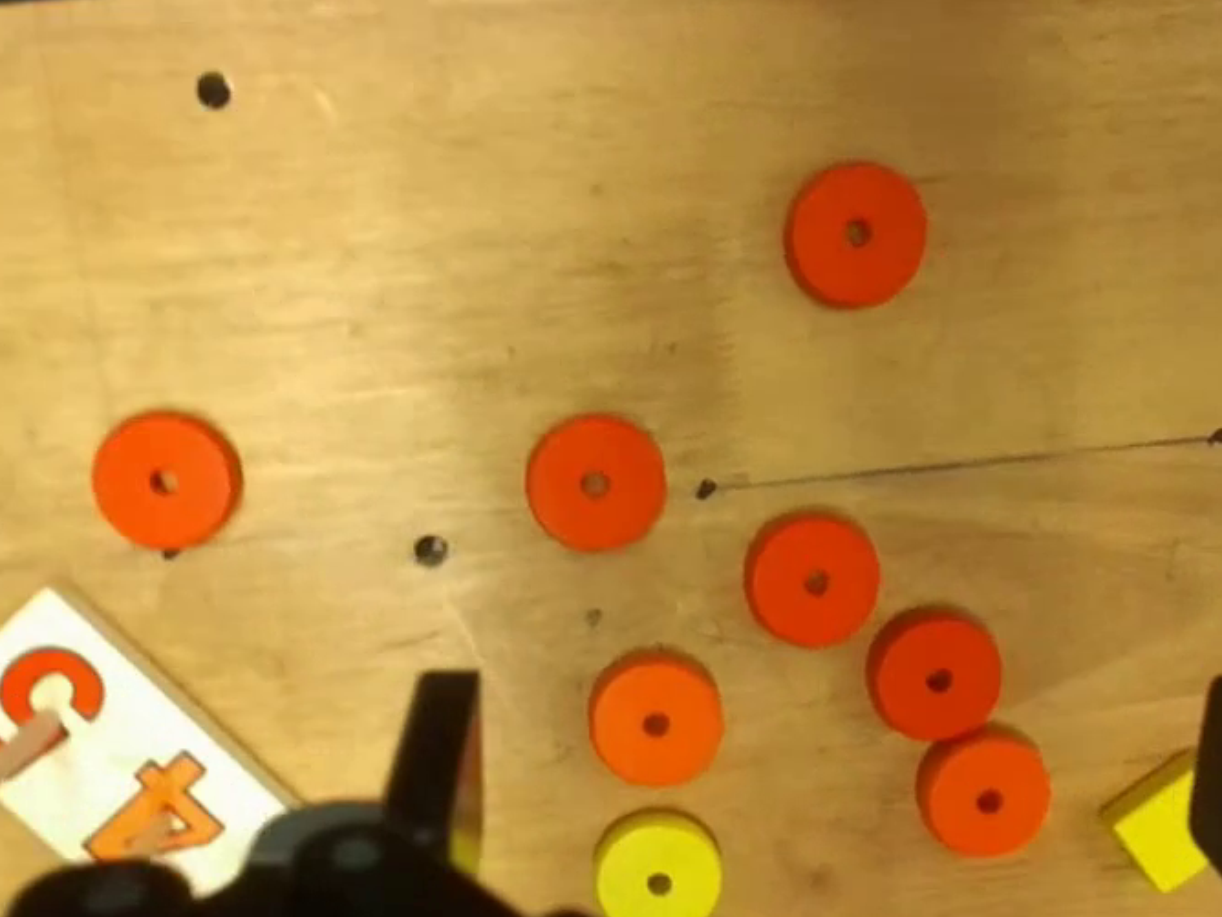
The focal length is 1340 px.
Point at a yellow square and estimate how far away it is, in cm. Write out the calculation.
Location: (1155, 822)
Edge pixels: (1142, 778), (1205, 868)
Size in the image = sqrt((1205 - 1142)^2 + (868 - 778)^2) = 110 px
Physical size: about 3.2 cm
Distance from the camera = focal length * physical size / size in the image = 1340 * 3.2 / 110 = 39.0 cm
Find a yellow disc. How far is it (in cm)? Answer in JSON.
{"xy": [661, 879], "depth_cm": 38.8}
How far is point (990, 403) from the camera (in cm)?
36.7
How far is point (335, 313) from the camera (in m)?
0.353
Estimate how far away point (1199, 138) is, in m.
0.355
